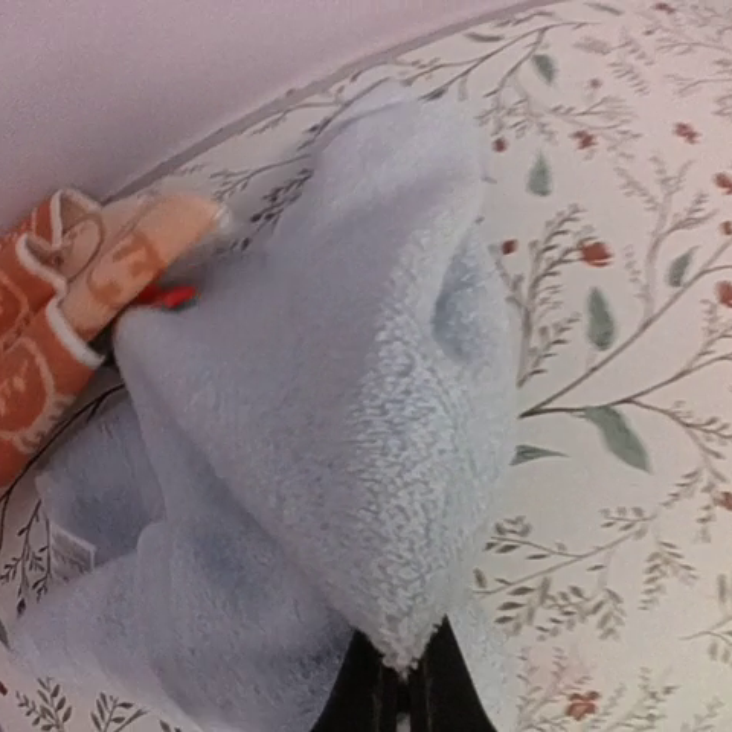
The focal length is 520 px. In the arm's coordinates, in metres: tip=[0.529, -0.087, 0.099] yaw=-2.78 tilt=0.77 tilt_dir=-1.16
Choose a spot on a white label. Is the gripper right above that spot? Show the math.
White label: pixel (72, 555)
Going straight down, the gripper lands at: (415, 574)
Offset right in the image ~ -0.159 m
Offset up in the image ~ -0.005 m, ignoring height (the point only appears above the landing spot because of the viewpoint)
Image right, in the arm's axes = (cos(yaw), sin(yaw)) = (cos(-2.78), sin(-2.78)) = (-0.935, -0.354)
Image up, in the arm's axes = (-sin(yaw), cos(yaw)) = (0.354, -0.935)
Move = offset right * image right + offset up * image up = -0.159 * (-0.935, -0.354) + (-0.005) * (0.354, -0.935) = (0.147, 0.061) m
New position = tip + move = (0.529, -0.087) + (0.147, 0.061) = (0.676, -0.026) m
Distance to move = sqrt(0.147**2 + 0.061**2) = 0.159 m
Lined up (within 0.02 m)? 0.159 >= 0.02, so no
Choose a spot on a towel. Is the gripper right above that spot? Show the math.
Towel: pixel (6, 359)
Going straight down, the gripper lands at: (415, 574)
Offset right in the image ~ -0.184 m
Offset up in the image ~ 0.080 m
Image right, in the arm's axes = (cos(yaw), sin(yaw)) = (cos(-2.78), sin(-2.78)) = (-0.935, -0.354)
Image up, in the arm's axes = (-sin(yaw), cos(yaw)) = (0.354, -0.935)
Move = offset right * image right + offset up * image up = -0.184 * (-0.935, -0.354) + 0.080 * (0.354, -0.935) = (0.200, -0.010) m
New position = tip + move = (0.529, -0.087) + (0.200, -0.010) = (0.729, -0.097) m
Distance to move = sqrt(0.200**2 + (-0.010)**2) = 0.200 m
Lined up (within 0.02 m)? 0.200 >= 0.02, so no
